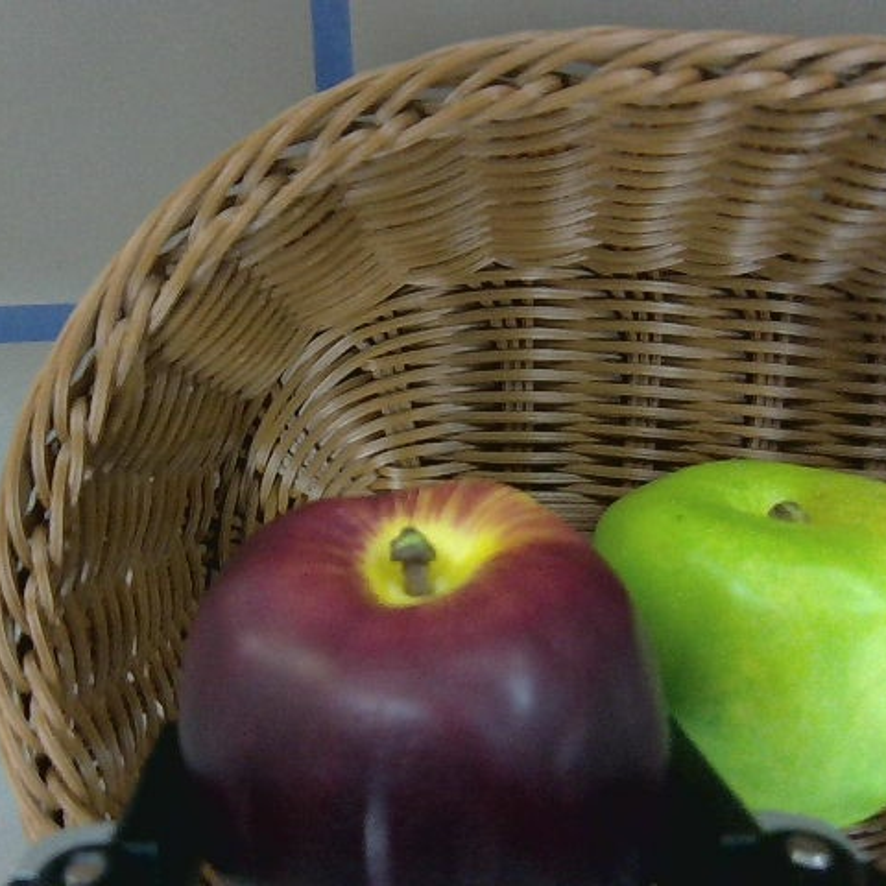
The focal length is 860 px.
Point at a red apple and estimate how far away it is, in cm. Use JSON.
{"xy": [418, 696], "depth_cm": 11.8}
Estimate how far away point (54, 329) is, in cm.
23.1
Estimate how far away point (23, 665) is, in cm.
17.3
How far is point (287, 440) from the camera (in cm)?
22.7
